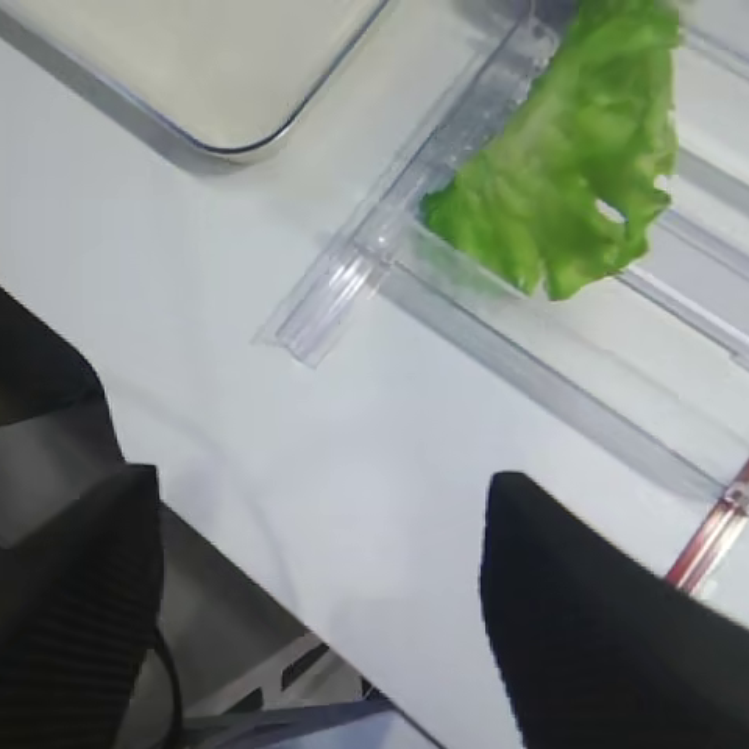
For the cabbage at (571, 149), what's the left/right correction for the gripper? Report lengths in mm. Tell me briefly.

76 mm right to line up with the cabbage at (571, 149).

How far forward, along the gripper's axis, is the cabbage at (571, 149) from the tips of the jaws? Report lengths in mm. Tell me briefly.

140 mm forward.

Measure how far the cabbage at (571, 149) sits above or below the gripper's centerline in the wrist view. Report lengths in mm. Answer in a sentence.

Offset is 39 mm up.

